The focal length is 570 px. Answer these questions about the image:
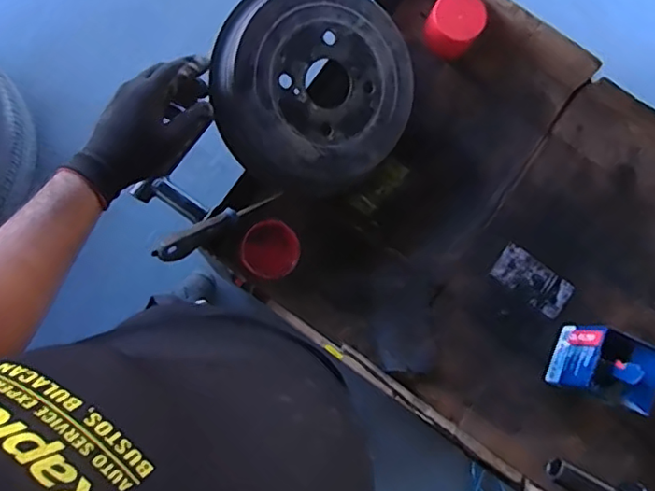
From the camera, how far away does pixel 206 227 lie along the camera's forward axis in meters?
0.63

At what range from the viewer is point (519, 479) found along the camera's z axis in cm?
66.0

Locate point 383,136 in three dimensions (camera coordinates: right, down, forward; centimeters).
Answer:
(6.4, -12.6, 66.5)

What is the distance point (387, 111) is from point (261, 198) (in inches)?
7.01

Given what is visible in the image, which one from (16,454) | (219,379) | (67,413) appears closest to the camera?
(16,454)

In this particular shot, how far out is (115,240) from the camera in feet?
4.26

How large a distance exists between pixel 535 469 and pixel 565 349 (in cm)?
14.4

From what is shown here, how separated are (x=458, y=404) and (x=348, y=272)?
0.20 m

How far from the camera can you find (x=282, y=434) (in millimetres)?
384

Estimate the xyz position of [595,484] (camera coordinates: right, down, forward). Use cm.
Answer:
(29.1, 26.1, 64.9)

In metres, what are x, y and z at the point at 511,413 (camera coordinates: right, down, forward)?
(0.219, 0.201, 0.703)

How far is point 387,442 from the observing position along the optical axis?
1451mm

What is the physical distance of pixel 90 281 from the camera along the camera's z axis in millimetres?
1284

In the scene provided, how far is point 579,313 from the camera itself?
2.386ft

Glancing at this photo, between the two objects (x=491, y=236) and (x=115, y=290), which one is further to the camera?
(x=115, y=290)

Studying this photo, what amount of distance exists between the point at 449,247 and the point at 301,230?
186 mm

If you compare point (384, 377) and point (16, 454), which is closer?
point (16, 454)

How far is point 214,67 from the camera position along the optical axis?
1.993 ft

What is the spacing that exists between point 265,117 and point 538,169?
36.1 cm

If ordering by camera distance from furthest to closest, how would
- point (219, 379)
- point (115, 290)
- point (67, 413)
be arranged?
1. point (115, 290)
2. point (219, 379)
3. point (67, 413)

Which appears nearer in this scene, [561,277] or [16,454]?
[16,454]

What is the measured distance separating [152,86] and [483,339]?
0.48 m

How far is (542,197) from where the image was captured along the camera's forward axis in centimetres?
73.9
